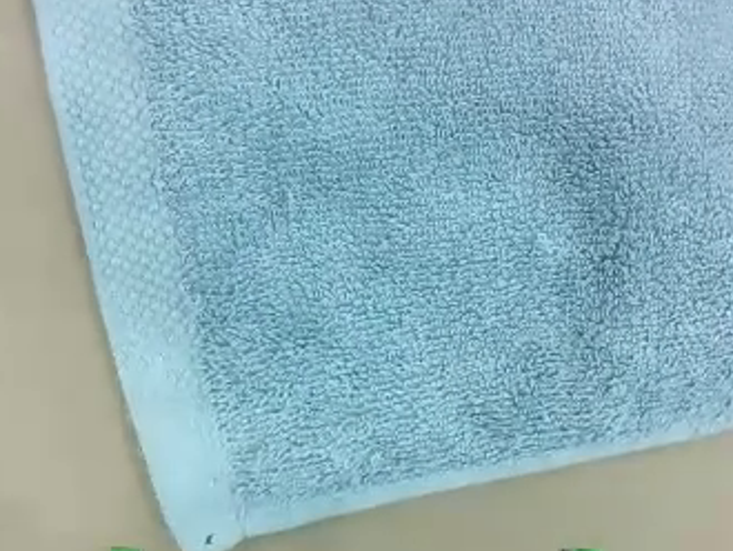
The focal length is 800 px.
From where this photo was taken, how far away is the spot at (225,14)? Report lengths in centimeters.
15.7 centimeters, roughly.

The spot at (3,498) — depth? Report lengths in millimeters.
Around 176 millimeters.

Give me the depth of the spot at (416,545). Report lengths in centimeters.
I'd estimate 19.7 centimeters.

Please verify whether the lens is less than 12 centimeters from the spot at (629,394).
Nope.

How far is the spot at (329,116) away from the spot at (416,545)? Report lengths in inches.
I'd say 4.3 inches.

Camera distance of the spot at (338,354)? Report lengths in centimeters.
18.0 centimeters from the camera.

